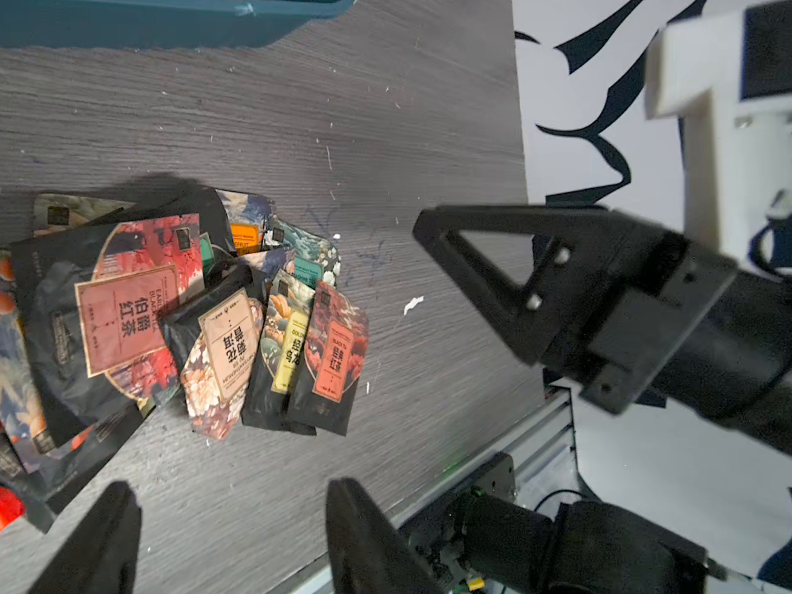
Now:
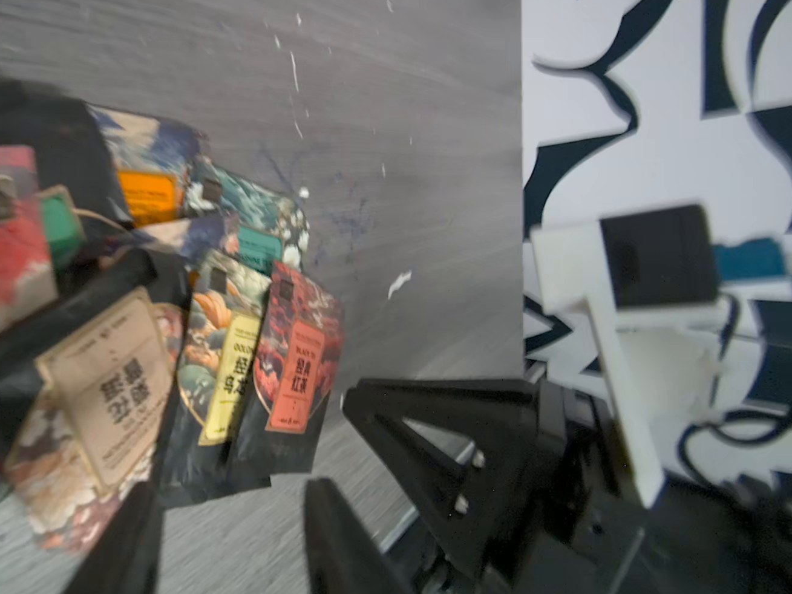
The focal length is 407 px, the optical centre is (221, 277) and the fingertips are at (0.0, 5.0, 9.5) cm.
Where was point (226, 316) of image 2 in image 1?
[288, 310]
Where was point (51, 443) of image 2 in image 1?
[201, 364]
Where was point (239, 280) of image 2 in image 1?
[295, 290]
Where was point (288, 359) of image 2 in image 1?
[327, 345]
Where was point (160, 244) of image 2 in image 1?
[252, 264]
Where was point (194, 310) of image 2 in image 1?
[270, 305]
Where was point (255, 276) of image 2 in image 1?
[305, 288]
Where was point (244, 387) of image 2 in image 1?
[298, 360]
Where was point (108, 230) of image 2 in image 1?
[225, 256]
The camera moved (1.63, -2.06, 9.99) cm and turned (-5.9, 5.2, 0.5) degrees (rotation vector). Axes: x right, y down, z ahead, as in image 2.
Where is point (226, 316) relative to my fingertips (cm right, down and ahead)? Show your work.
Match in image 1: (288, 310)
Lens distortion: small
With the camera's turn undone = (288, 310) rotated by (5.9, -5.2, -0.5) degrees = (250, 267)
Parallax in y = 267 - 316 = -49 px
Pixels from centre = 267 - 277 = -10 px
Depth = (focal length * move down - pixels from centre * move ahead) / parallax = (407 * (-2.06) - (-10) * 9.99) / (-49) = (-838.42 - (-99.9)) / (-49) = -738.52 / (-49) = 15.1 cm
Right of the camera = (x - centre x) * depth / focal length = (226 - 221) * 15.1 / 407 = 0.2 cm
Down from the camera = (y - centre y) * depth / focal length = (316 - 277) * 15.1 / 407 = 1.4 cm
Offset = (right, down, depth) - fingertips = (0.2, 1.4, 15.1) - (0.0, 5.0, 9.5) = (0.2, -3.6, 5.6) cm
If I closed now, would that point be between the fingertips? no
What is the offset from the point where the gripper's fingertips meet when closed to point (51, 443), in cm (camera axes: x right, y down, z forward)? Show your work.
Match in image 1: (201, 364)
Lens distortion: small
With the camera's turn undone = (201, 364) rotated by (5.9, -5.2, -0.5) degrees = (165, 322)
Parallax in y = 322 - 443 = -121 px
Pixels from centre = 322 - 277 = 45 px
Depth = (focal length * move down - pixels from centre * move ahead) / parallax = (407 * (-2.06) - 45 * 9.99) / (-121) = (-838.42 - 449.55) / (-121) = -1287.97 / (-121) = 10.6 cm
Right of the camera ~ -4.5 cm
Down from the camera ~ 4.1 cm
Offset = (right, down, depth) - fingertips = (-4.5, 4.1, 10.6) - (0.0, 5.0, 9.5) = (-4.5, -0.9, 1.1) cm
If I closed now, would that point be between the fingertips? maybe
